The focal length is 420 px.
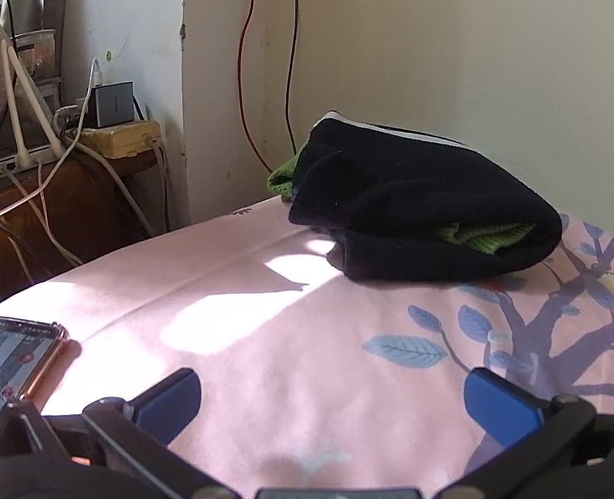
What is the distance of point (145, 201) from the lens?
0.564m

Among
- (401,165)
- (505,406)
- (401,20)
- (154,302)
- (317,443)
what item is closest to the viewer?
(505,406)

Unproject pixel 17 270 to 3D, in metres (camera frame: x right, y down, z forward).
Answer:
(-0.322, 0.017, 0.387)

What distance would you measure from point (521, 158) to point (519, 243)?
0.592 feet

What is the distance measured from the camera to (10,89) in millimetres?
373

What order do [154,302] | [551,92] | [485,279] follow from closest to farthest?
[154,302]
[485,279]
[551,92]

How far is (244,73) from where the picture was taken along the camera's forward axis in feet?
1.809

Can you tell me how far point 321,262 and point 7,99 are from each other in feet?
1.382

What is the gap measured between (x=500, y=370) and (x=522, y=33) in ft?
1.191

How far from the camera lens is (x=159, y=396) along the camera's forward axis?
4.35 inches

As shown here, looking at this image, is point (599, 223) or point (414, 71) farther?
point (414, 71)

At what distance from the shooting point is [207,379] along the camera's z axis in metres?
0.199

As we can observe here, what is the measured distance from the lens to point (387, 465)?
153 mm

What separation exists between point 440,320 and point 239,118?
1.443 feet

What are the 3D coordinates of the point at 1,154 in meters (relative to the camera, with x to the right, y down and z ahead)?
(-0.375, -0.121, 0.406)

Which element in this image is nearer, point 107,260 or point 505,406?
point 505,406

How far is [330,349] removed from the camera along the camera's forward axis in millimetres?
221

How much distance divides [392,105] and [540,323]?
0.341 metres

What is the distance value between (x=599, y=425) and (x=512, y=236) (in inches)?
9.17

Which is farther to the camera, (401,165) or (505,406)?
(401,165)

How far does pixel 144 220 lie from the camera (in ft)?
1.785

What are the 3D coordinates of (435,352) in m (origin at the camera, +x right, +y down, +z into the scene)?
(0.069, 0.056, 0.217)

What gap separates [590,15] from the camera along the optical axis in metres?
0.309
